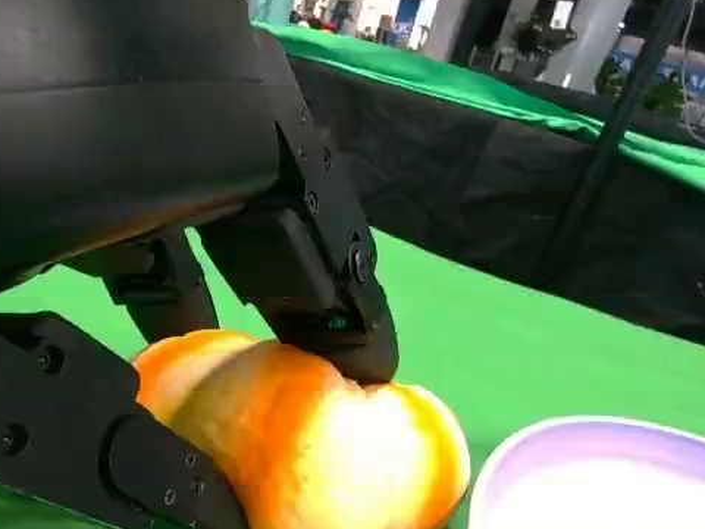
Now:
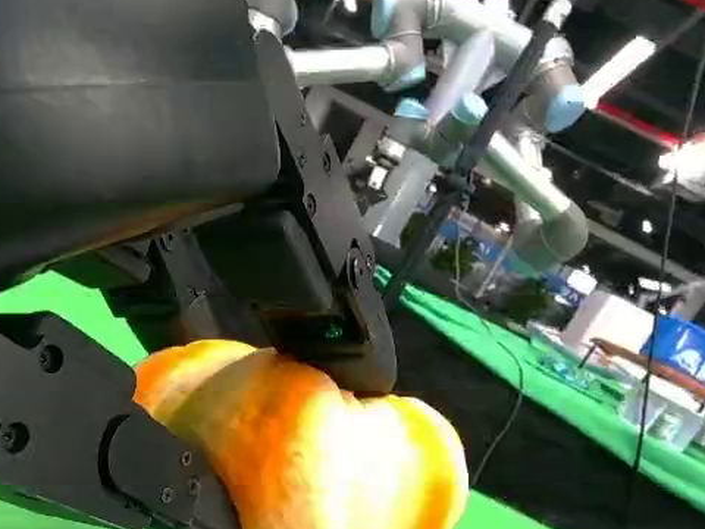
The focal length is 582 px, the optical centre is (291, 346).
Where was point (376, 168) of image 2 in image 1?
[559, 1]
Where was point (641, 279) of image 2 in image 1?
out of view
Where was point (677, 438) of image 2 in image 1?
out of view
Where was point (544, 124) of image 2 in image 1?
out of view
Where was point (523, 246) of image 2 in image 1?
out of view
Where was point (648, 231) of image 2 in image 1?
out of view
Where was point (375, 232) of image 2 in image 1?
[563, 85]
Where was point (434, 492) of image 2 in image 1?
moved
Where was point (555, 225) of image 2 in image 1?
out of view
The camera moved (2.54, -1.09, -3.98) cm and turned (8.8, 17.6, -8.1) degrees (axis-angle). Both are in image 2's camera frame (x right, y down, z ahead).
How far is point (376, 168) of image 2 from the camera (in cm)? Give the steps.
In image 1: (559, 1)
Lens distortion: too large to triangulate
Depth ≈ 147.8 cm
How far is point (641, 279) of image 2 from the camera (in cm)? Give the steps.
In image 1: out of view, so can't triangulate
Depth ≈ 515.7 cm
